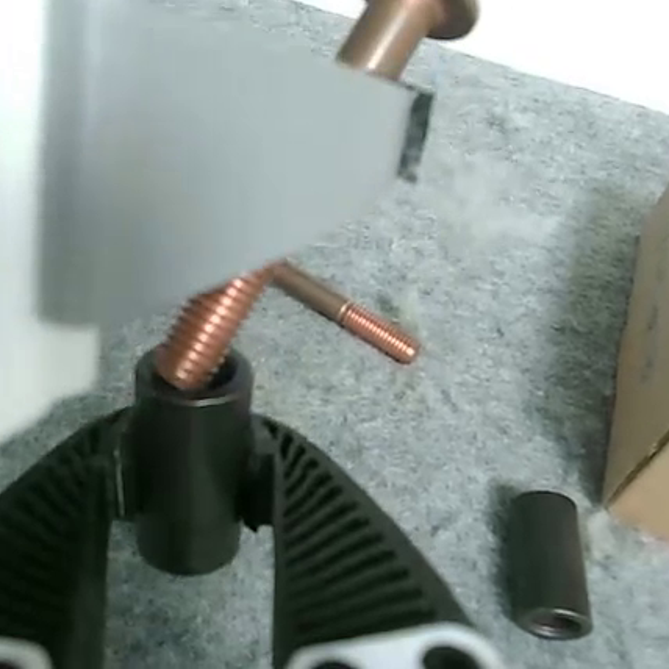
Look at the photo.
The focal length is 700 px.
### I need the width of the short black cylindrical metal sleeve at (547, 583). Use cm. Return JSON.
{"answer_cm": 1.9}

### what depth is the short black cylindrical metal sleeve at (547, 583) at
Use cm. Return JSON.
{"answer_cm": 17.7}

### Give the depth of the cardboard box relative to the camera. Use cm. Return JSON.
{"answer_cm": 18.7}

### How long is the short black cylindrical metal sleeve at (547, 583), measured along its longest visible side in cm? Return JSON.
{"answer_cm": 3.7}

